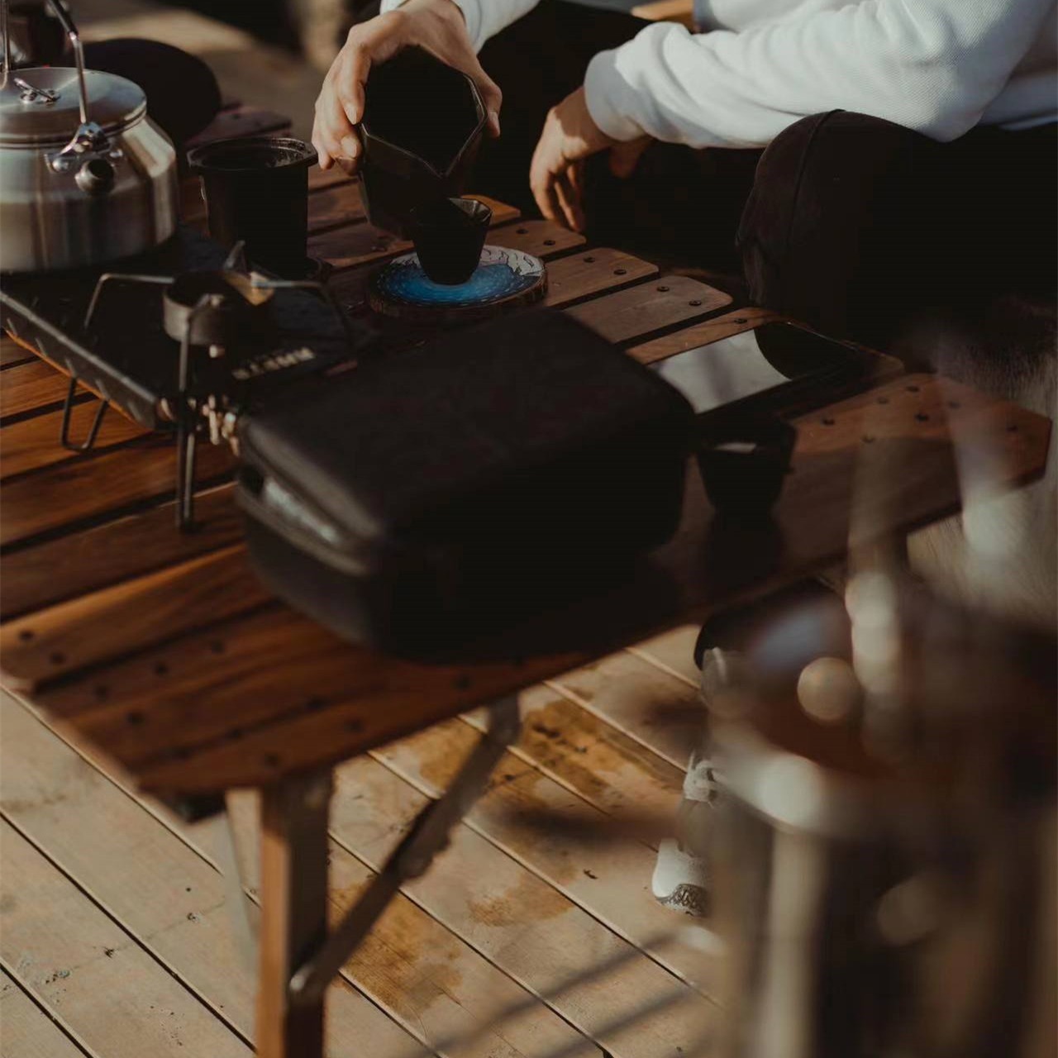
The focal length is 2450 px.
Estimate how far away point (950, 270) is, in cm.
176.7
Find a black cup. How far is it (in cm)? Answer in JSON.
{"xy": [417, 136], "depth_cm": 174.3}
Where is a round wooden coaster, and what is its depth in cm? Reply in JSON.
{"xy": [463, 299], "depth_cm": 160.5}
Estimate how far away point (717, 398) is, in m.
1.481
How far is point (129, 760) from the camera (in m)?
1.223
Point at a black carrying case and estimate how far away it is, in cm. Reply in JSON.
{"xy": [464, 480], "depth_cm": 124.9}
